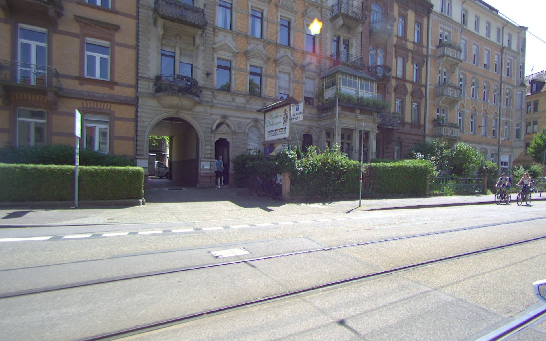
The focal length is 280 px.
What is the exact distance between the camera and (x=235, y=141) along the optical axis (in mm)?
17996

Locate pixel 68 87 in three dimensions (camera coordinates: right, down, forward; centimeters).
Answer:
(-1008, -397, 1365)

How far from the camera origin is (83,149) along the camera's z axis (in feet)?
41.7

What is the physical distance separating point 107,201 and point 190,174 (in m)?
10.2

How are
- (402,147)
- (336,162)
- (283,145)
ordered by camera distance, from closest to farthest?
(283,145)
(336,162)
(402,147)

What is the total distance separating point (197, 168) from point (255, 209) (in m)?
8.26

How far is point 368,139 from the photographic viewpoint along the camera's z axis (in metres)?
21.2

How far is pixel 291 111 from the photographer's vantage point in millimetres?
12852

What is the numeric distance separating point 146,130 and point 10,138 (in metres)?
5.63

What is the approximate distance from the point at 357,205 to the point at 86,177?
10.0 meters

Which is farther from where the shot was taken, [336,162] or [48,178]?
[336,162]

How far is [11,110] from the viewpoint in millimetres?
12696

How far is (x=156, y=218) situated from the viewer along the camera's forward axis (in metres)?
7.47

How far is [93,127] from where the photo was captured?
14.4 metres

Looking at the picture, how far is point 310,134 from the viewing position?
21.2 metres

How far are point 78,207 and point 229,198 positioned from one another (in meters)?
5.42

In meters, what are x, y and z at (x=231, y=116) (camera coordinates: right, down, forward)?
(-2.81, -3.46, 17.82)

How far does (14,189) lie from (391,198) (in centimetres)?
1487

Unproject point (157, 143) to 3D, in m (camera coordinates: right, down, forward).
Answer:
(-17.23, -4.17, 41.02)

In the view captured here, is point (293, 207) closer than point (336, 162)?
Yes

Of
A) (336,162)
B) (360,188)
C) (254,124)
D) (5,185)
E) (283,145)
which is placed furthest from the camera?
(254,124)

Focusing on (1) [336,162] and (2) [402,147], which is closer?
(1) [336,162]

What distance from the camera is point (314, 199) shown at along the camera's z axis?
12.8m
